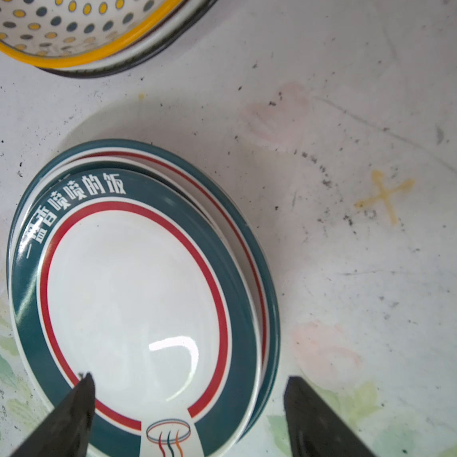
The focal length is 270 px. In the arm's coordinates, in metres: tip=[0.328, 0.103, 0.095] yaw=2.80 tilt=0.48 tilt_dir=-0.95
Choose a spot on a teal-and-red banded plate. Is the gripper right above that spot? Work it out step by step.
Teal-and-red banded plate: at (130, 296)
Going straight down, the gripper lands at: (227, 320)
Gap right in the image: about -0.074 m
Gap up in the image: about -0.005 m (measured parallel to the ground, though from here the point appears above the landing spot)
Image right, in the arm's axes = (cos(yaw), sin(yaw)) = (cos(2.80), sin(2.80)) = (-0.942, 0.335)
Image up, in the arm's axes = (-sin(yaw), cos(yaw)) = (-0.335, -0.942)
Move = gap right * image right + gap up * image up = -0.074 * (-0.942, 0.335) + (-0.005) * (-0.335, -0.942) = (0.071, -0.020) m
New position = tip + move = (0.328, 0.103) + (0.071, -0.020) = (0.399, 0.083) m
Distance to move = sqrt(0.071^2 + (-0.020)^2) = 0.074 m
Lined up (within 0.02 m)? 0.074 >= 0.02, so no
